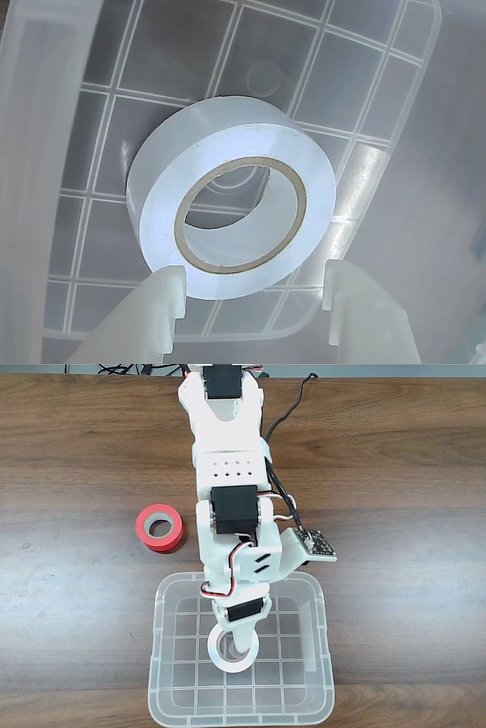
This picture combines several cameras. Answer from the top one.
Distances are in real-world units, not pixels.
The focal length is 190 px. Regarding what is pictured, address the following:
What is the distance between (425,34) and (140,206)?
35.2 centimetres

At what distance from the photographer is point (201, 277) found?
0.189 metres

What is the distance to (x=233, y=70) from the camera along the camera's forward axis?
0.587 feet

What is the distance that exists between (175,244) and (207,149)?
0.299 feet

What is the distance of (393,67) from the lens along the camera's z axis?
0.687ft

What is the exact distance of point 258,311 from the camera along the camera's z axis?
0.886 feet

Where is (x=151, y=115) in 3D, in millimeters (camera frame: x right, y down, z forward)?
(-81, -63, 176)

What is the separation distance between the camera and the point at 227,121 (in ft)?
0.483

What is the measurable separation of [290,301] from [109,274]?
9.61 inches

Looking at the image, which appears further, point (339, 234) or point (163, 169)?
point (339, 234)

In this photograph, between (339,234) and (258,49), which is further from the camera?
(339,234)

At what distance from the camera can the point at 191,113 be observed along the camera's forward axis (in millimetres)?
163

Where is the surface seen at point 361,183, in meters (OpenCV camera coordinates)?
(0.162, 0.003, 0.245)

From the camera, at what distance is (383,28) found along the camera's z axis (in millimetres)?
195

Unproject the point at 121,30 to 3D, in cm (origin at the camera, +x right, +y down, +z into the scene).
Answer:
(-9.8, -12.7, 15.5)

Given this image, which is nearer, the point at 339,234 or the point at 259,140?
the point at 259,140

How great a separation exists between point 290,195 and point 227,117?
105 mm

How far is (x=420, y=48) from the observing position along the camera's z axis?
0.209 m

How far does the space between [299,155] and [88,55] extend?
200mm

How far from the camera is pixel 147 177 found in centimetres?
15.3

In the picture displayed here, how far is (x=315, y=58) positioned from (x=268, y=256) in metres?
0.214
